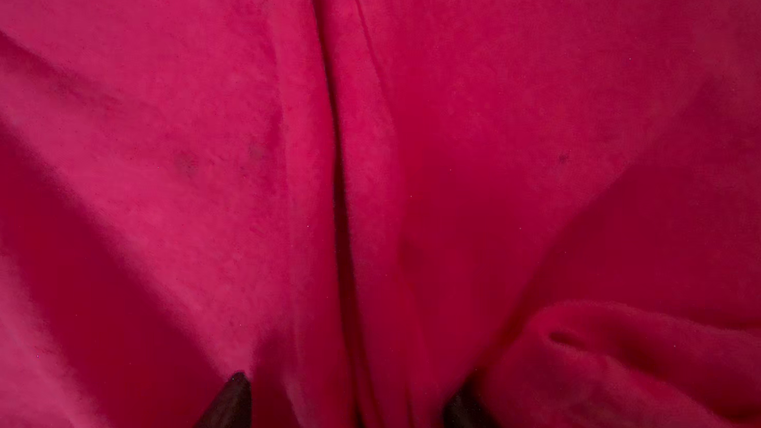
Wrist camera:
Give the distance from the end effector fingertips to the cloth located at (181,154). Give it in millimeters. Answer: roughly 74 mm
